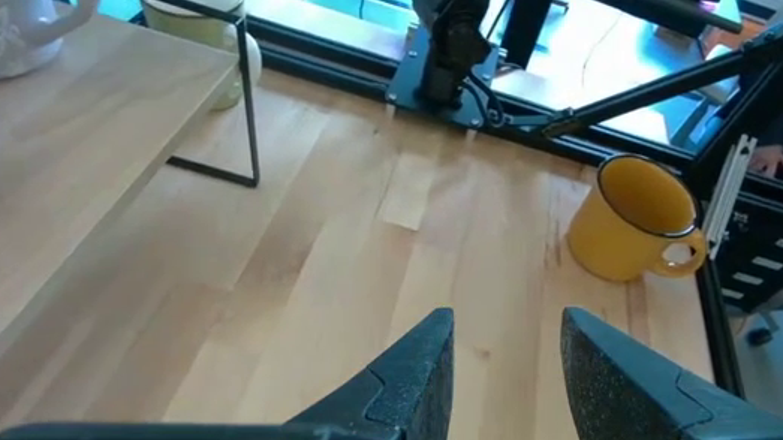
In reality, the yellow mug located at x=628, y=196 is 14.1 cm wide.
